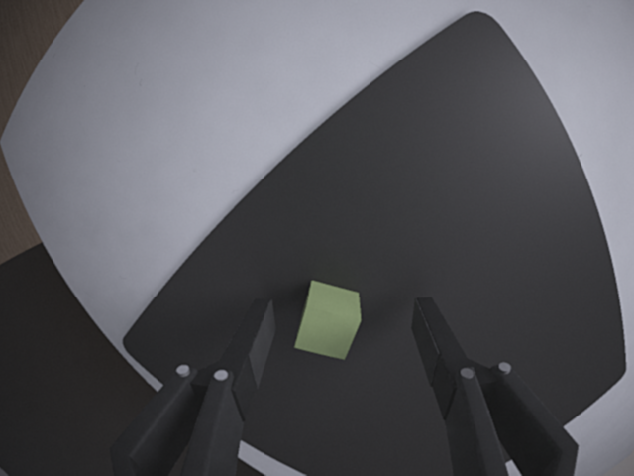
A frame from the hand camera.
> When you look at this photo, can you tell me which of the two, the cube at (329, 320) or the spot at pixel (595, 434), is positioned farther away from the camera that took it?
Of the cube at (329, 320) and the spot at pixel (595, 434), the more distant from the viewpoint is the spot at pixel (595, 434).
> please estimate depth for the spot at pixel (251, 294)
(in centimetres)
The spot at pixel (251, 294) lies at roughly 16 centimetres from the camera.
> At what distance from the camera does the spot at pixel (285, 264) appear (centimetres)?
The z-distance from the camera to the spot at pixel (285, 264) is 15 centimetres.
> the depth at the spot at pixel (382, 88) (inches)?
The distance from the camera to the spot at pixel (382, 88) is 5 inches.
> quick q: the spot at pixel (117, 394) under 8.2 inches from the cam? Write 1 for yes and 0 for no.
0
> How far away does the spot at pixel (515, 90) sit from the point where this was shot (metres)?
The spot at pixel (515, 90) lies at roughly 0.11 metres from the camera.
